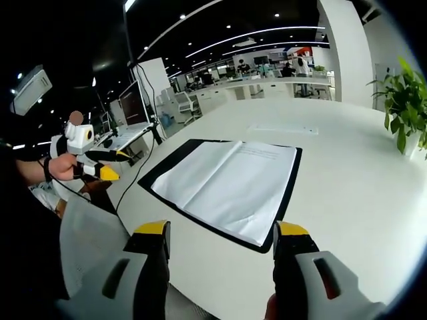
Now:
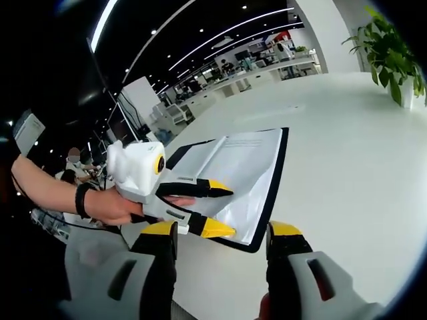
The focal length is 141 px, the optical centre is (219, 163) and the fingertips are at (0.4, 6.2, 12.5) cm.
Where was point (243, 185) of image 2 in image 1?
[259, 194]
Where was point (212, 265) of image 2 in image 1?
[219, 257]
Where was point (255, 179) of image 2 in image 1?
[269, 191]
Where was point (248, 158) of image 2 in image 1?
[264, 169]
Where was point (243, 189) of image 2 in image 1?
[258, 197]
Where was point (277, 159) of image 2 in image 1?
[290, 178]
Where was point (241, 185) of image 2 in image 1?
[256, 193]
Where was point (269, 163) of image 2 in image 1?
[283, 180]
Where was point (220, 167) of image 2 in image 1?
[236, 171]
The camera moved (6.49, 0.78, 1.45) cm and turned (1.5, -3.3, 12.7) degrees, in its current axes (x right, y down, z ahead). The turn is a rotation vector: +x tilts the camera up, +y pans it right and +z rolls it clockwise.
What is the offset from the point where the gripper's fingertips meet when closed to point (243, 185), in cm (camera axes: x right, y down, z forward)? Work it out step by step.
Match in image 1: (259, 194)
Lens distortion: small
Without the rotation = (259, 194) rotated by (-1.5, 3.3, -12.7) degrees = (275, 188)
Parallax in x = 275 - 243 = 32 px
Pixels from centre = 275 - 219 = 56 px
Depth = (focal length * move right - pixels from centre * move ahead) / parallax = (141 * 6.49 - 56 * 1.45) / 32 = (915.09 - 81.2) / 32 = 833.89 / 32 = 26.1 cm
Right of the camera ~ 4.7 cm
Down from the camera ~ 4.2 cm
From the fingertips = (right, down, depth) - fingertips = (4.7, 4.2, 26.1) - (0.4, 6.2, 12.5) = (4.3, -2.0, 13.6) cm
Would the fingertips close on that exact spot? no
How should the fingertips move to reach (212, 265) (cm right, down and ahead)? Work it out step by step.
Match in image 1: (219, 257)
Lens distortion: too large to triangulate
Depth by eye ~ 16.8 cm
Right of the camera ~ -1.0 cm
Down from the camera ~ 15.1 cm
From the fingertips = (right, down, depth) - fingertips = (-1.0, 15.1, 16.8) - (0.4, 6.2, 12.5) = (-1.4, 8.9, 4.3) cm
Would the fingertips close on that exact spot? no
